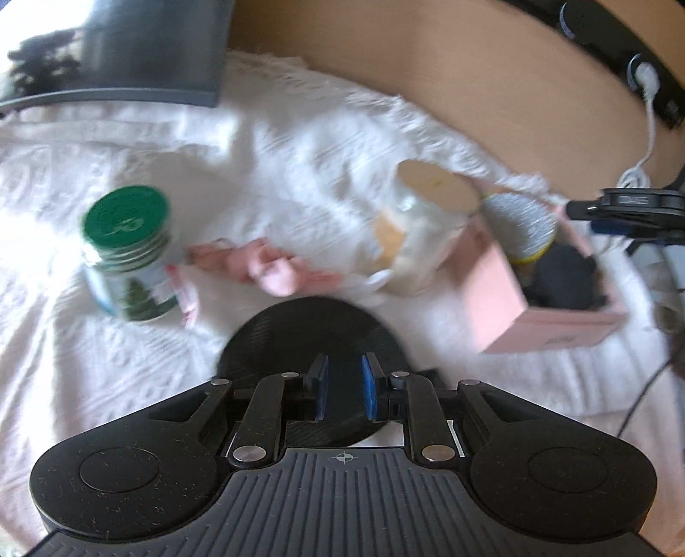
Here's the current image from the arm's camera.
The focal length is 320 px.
Range to pixel x=312, y=312 (meters)?
It's roughly 0.218 m from the lens.
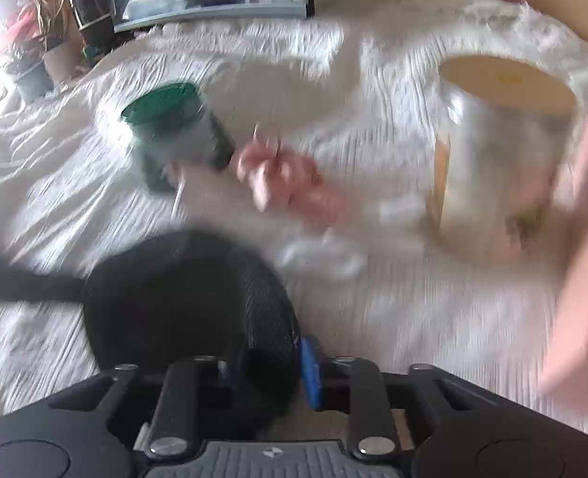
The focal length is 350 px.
Range to pixel x=335, y=25 (meters)?
It's roughly 0.338 m from the lens.
